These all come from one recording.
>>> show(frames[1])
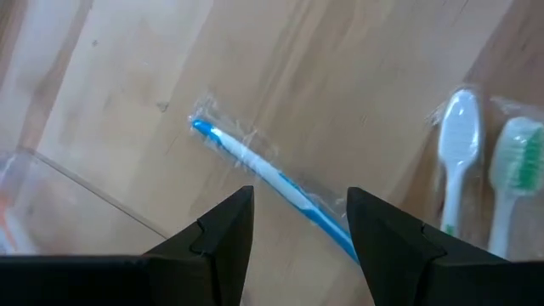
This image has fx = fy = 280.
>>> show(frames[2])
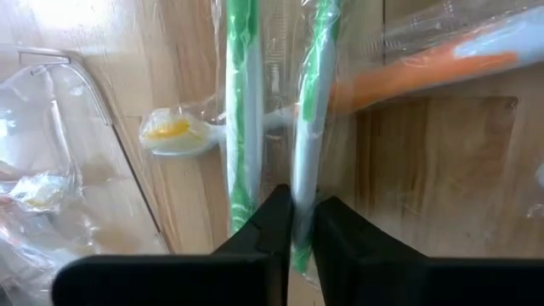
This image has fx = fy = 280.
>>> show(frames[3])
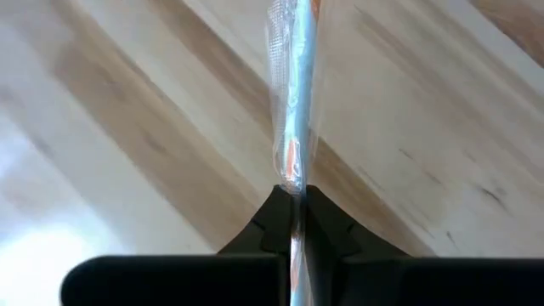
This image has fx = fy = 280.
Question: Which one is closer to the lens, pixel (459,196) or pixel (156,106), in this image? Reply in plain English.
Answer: Pixel (459,196), by the look of it.

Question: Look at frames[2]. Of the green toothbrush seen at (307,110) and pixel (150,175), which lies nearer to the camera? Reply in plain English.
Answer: The green toothbrush seen at (307,110), it seems.

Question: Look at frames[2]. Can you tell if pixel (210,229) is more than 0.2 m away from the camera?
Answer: No

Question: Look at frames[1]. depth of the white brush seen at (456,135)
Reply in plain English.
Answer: About 0.121 m.

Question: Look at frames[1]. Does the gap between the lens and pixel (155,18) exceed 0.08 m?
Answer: Yes

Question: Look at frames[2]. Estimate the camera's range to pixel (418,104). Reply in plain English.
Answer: Roughly 0.085 m from the viewpoint.

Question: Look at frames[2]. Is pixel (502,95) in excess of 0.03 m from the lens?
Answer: Yes

